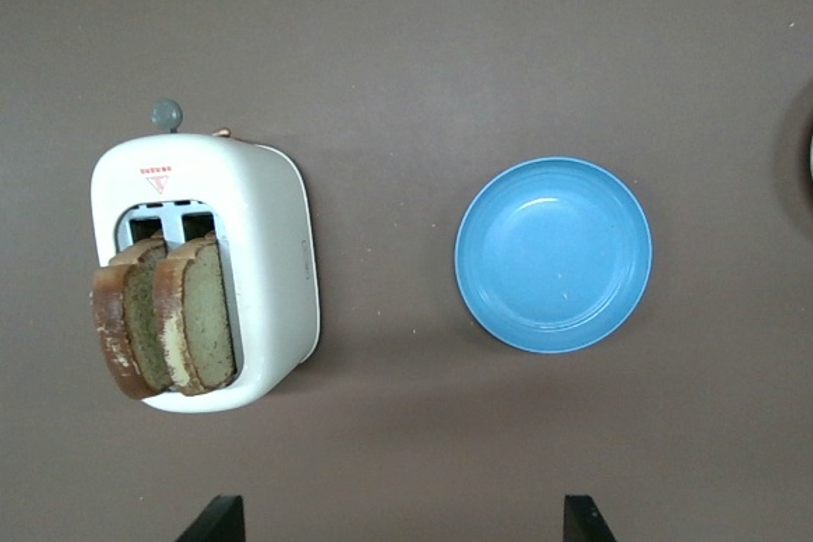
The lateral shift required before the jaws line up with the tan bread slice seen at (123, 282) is 202 mm to the left.
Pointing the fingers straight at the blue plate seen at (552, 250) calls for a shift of 126 mm to the right and 80 mm up.
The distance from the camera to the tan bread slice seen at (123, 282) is 359 mm.
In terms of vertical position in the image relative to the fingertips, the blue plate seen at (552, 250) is further up.
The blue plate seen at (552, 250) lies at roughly 564 mm from the camera.
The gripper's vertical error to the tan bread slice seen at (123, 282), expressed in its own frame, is 58 mm up.
